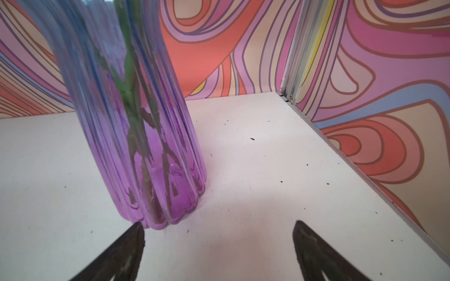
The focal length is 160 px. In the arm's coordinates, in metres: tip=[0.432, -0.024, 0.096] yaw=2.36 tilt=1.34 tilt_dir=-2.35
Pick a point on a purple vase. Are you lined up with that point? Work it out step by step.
Purple vase: at (146, 145)
Where the gripper would land if lowered vertically: (215, 270)
Gap right in the picture ~ -0.048 m
Gap up in the picture ~ 0.045 m
Picture right, in the arm's axes = (cos(yaw), sin(yaw)) = (cos(2.36), sin(2.36)) = (-0.710, 0.704)
Picture up, in the arm's axes = (-sin(yaw), cos(yaw)) = (-0.704, -0.710)
Move = gap right * picture right + gap up * picture up = -0.048 * (-0.710, 0.704) + 0.045 * (-0.704, -0.710) = (0.002, -0.066) m
New position = tip + move = (0.432, -0.024) + (0.002, -0.066) = (0.434, -0.090) m
Distance to move = sqrt(0.002**2 + (-0.066)**2) = 0.066 m
Lined up (within 0.02 m)? 0.066 >= 0.02, so no
